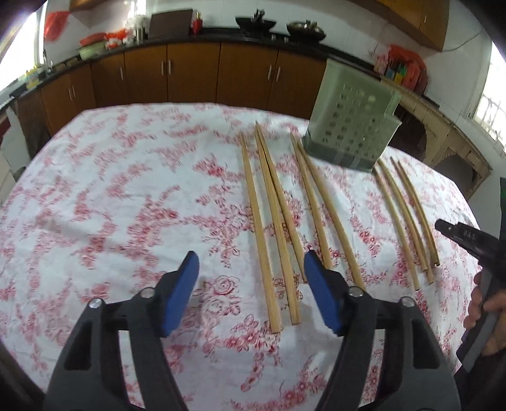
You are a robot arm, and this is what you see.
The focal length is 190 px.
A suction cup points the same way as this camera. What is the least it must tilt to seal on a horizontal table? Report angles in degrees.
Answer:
Roughly 41°
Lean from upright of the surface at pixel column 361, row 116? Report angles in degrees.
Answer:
Roughly 3°
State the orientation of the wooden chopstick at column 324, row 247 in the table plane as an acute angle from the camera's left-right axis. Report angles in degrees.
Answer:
Roughly 78°
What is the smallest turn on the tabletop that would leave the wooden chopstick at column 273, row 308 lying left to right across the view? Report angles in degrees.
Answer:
Roughly 79°
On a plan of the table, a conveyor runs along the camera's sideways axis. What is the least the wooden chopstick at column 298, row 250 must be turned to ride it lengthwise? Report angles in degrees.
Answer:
Roughly 68°
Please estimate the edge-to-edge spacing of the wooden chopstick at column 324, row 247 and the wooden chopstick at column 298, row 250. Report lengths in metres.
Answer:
Roughly 0.018 m
